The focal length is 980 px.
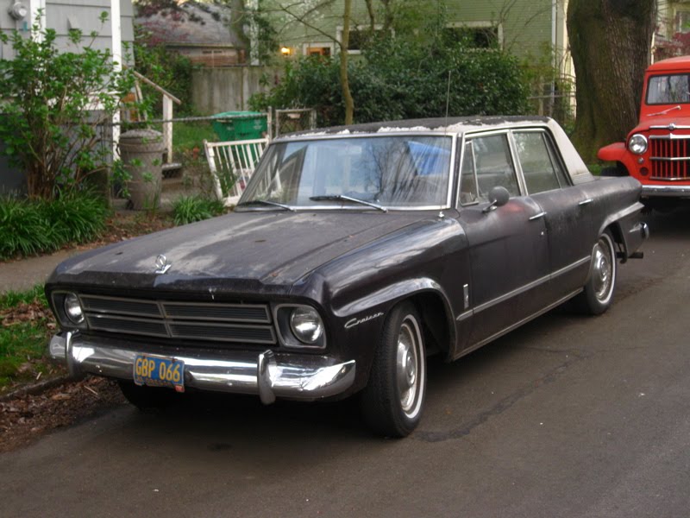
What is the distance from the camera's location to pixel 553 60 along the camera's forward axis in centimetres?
2553

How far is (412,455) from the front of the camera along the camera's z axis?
16.1 ft

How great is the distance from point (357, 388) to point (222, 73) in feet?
78.8

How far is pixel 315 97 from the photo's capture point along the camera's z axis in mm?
15281

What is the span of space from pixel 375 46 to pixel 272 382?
13.6 metres

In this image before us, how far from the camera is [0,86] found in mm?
10328

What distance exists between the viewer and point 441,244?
17.9 ft

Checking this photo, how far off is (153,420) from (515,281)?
2.37 meters

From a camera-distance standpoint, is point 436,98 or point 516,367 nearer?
point 516,367

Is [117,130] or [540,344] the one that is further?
[117,130]

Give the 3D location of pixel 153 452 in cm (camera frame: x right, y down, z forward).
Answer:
(-100, 102, 514)

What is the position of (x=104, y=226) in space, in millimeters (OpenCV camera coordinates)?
(-2668, -359, 10891)

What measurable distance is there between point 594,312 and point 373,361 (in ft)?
11.1

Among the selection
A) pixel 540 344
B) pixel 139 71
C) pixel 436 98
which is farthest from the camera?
pixel 139 71

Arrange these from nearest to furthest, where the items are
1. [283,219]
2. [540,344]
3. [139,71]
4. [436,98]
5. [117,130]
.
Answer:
[283,219] < [540,344] < [117,130] < [436,98] < [139,71]

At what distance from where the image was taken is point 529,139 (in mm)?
7039

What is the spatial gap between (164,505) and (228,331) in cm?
89

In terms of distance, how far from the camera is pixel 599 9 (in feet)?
52.3

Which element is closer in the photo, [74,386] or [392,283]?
[392,283]

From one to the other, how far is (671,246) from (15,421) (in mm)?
7874

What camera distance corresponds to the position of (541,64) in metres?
24.3

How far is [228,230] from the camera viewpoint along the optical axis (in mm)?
5680

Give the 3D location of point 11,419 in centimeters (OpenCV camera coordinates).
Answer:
(-197, 94, 579)
